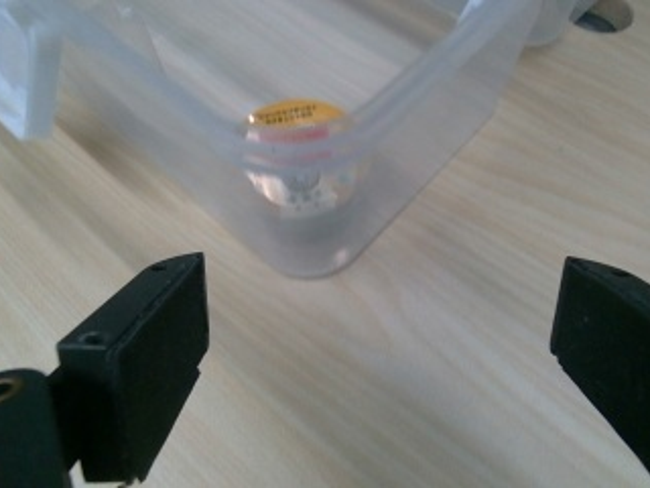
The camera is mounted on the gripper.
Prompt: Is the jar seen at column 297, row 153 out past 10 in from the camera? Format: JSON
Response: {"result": false}

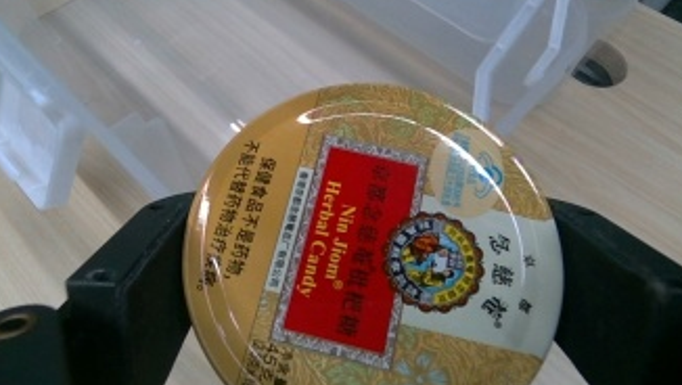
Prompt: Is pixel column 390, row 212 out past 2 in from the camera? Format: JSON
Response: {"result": true}

